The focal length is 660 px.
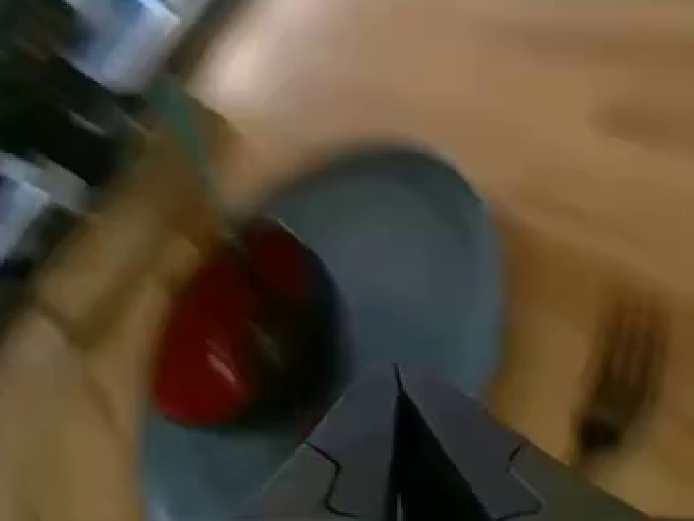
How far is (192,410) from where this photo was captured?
36.8 cm

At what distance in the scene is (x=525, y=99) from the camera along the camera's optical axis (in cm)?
40.6

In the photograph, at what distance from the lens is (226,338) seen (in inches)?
15.30

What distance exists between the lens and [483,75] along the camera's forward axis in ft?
1.463

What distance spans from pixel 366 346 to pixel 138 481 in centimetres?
20.2

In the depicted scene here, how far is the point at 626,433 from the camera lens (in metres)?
0.261

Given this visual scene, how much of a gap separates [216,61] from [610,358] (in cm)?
65.4

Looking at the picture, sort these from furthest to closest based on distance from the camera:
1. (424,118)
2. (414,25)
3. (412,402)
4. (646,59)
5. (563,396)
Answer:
(414,25) → (424,118) → (646,59) → (563,396) → (412,402)

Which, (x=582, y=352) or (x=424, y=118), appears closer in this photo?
(x=582, y=352)

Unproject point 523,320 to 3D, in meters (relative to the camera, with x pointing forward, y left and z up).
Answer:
(0.323, -0.086, -0.029)

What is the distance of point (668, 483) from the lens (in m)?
0.243

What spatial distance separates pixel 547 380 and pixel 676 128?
14.2 centimetres

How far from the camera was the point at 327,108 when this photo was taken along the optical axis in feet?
1.835

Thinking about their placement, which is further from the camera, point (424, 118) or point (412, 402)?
point (424, 118)

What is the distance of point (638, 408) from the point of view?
10.40 inches

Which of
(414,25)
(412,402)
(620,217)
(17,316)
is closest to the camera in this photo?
(412,402)

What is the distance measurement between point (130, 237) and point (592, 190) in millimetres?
464

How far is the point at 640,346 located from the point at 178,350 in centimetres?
25.9

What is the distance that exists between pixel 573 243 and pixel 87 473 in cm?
39.9

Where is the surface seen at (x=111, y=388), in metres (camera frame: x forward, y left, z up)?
(0.545, 0.197, -0.108)

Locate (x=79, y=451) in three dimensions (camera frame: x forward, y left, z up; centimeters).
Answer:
(52.7, 21.8, -15.6)

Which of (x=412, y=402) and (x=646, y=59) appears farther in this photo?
(x=646, y=59)

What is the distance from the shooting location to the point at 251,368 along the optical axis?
0.365m
